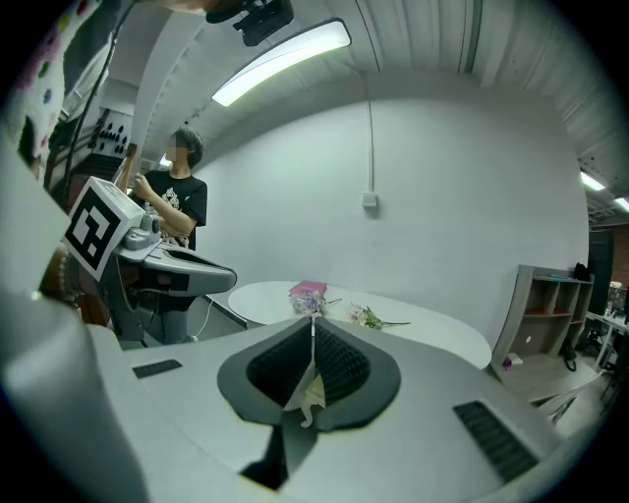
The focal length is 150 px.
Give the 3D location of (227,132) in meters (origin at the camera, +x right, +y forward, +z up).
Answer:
(-1.351, 1.737, 1.775)

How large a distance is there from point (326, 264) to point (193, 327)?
5.512ft

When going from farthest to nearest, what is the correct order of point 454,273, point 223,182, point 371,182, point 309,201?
point 223,182
point 309,201
point 371,182
point 454,273

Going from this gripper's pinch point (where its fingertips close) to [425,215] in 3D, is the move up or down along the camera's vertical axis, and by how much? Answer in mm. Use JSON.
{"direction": "up", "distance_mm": 237}

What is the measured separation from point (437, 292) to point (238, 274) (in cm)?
171.9

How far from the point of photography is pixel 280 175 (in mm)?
1203

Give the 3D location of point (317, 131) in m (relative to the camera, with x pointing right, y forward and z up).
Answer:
(0.016, 1.036, 0.957)

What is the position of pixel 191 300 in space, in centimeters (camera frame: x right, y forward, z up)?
(-14.3, 13.6, -6.0)

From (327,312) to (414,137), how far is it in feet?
3.794

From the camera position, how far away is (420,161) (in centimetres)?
72.1

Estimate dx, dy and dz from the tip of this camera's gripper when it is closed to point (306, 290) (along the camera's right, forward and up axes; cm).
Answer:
(-4.7, 68.8, -17.8)

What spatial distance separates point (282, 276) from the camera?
1190 mm

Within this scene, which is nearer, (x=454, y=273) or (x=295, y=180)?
(x=454, y=273)

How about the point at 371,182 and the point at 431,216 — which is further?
the point at 371,182

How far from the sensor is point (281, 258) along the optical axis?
1196 millimetres

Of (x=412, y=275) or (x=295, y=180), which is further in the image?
(x=295, y=180)

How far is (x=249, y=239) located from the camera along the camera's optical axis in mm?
1390

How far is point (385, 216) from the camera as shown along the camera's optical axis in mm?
833

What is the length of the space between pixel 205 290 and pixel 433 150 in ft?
3.885

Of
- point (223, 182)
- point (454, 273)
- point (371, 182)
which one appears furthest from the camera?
point (223, 182)

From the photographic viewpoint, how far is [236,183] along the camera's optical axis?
4.974 feet

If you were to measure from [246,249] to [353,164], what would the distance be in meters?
1.220

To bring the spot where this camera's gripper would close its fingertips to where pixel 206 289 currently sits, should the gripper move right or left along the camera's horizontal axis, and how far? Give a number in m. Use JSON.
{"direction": "left", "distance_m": 0.105}

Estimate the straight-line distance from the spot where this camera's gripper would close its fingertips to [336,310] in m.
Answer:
0.584

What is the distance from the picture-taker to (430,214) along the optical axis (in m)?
0.711

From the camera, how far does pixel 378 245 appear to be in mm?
854

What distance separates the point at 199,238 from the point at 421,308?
2.795m
